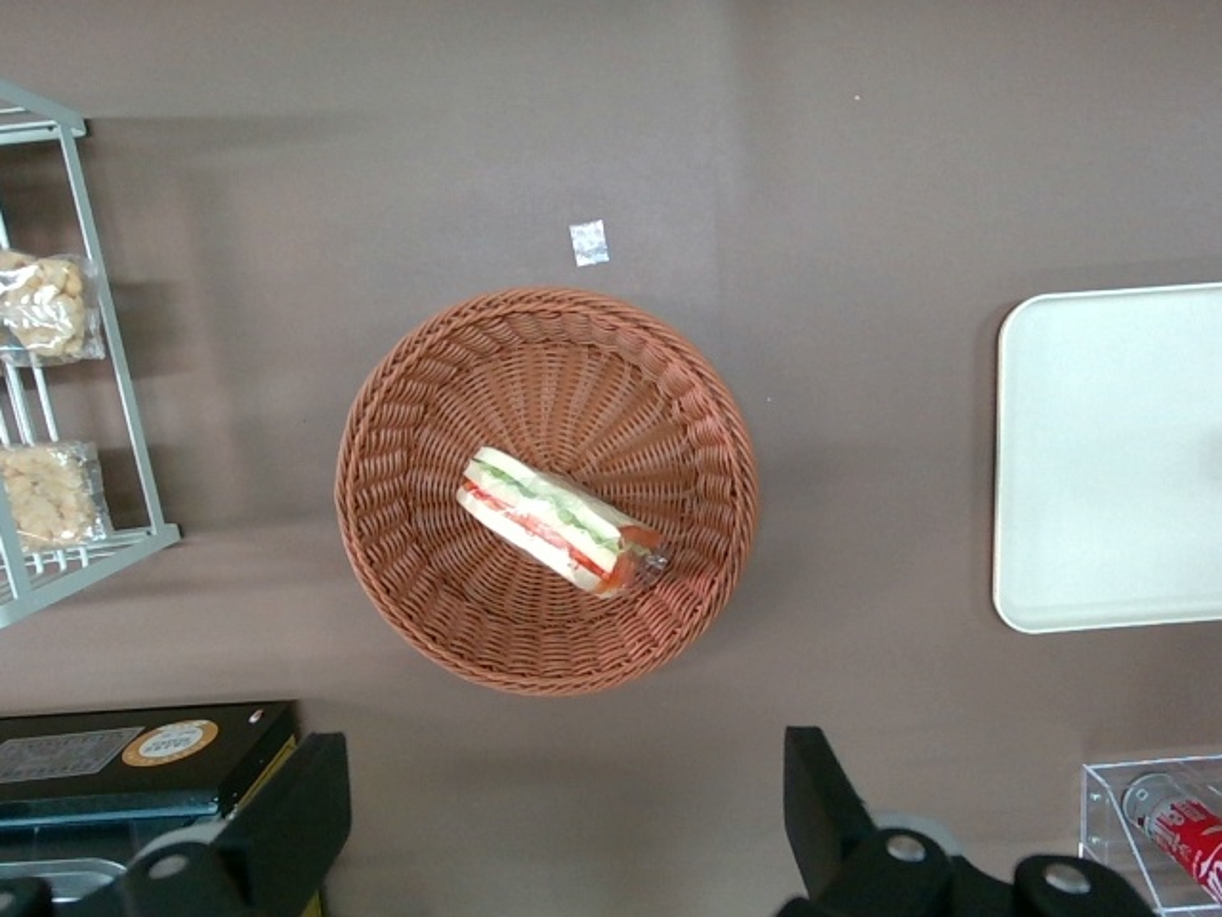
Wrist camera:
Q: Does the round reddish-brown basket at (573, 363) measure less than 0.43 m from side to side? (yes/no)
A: yes
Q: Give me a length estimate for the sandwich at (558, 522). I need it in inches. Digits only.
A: 6.5
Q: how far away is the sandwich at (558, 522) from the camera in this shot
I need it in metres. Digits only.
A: 0.478
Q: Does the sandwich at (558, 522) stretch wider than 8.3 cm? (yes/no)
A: no
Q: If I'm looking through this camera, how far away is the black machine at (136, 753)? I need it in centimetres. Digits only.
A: 53.2
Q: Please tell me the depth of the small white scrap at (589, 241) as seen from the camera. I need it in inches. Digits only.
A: 21.4
